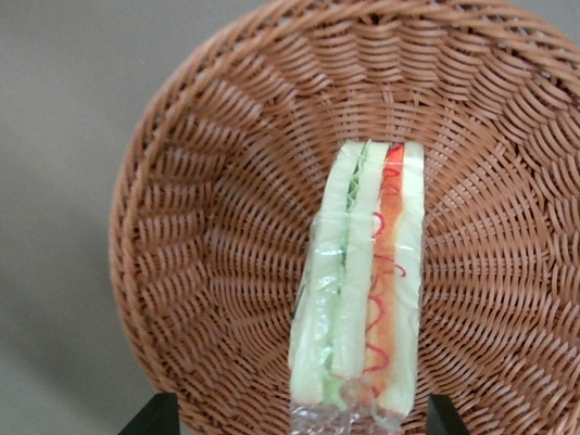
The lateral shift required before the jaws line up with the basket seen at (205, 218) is 0.073 meters to the left.
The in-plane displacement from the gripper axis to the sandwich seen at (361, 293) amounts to 0.022 meters to the right and 0.038 meters up.
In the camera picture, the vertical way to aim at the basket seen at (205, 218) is up.
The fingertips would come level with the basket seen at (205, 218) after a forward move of 0.124 meters.
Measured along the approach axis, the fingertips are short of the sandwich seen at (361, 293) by 0.019 meters.
